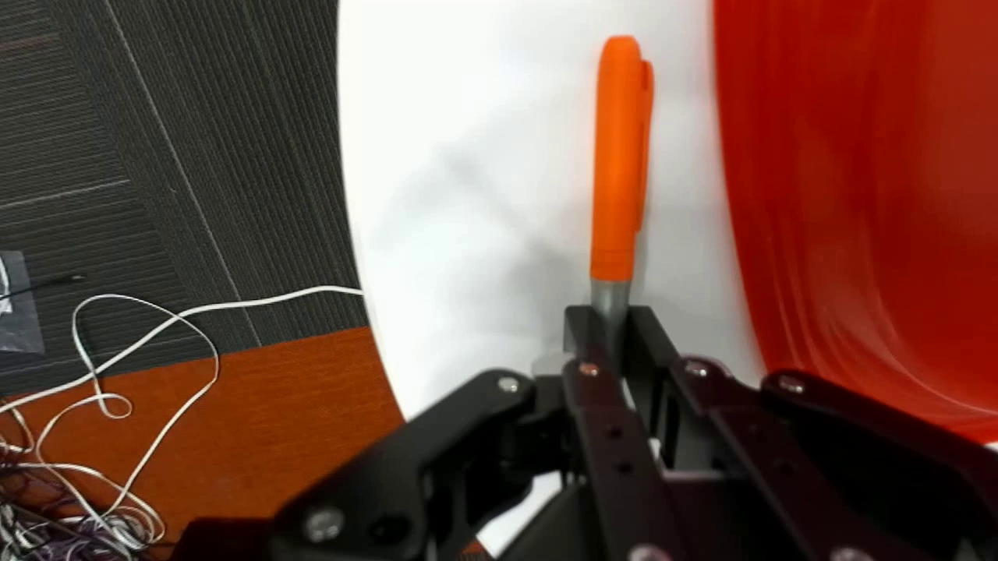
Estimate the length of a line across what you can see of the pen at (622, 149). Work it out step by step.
True size ≈ 8.6 cm
Endpoints: (615, 352), (626, 36)
Size in pixels = √((626 − 615)² + (352 − 36)²) = 316 px
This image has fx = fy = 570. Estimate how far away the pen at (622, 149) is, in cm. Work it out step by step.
Distance = focal length × true size / size in pixels = 570 × 8.6 / 316 = 15.5 cm
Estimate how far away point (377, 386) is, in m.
1.091
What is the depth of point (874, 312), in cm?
18.4
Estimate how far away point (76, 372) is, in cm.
106.7
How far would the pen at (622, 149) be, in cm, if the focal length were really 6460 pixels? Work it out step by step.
Distance = focal length × true size / size in pixels = 6460 × 8.6 / 316 = 175.8 cm
